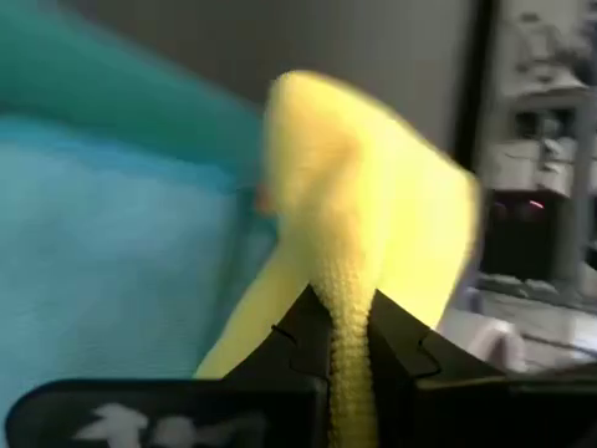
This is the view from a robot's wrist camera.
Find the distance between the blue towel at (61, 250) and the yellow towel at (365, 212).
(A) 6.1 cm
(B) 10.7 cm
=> (B) 10.7 cm
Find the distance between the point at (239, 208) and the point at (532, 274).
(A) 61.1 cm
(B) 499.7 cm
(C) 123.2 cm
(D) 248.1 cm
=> (D) 248.1 cm
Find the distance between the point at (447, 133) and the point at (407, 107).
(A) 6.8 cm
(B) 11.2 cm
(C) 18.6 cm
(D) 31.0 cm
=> (A) 6.8 cm
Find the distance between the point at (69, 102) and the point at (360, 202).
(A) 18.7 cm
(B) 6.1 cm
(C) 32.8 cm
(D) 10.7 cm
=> (D) 10.7 cm
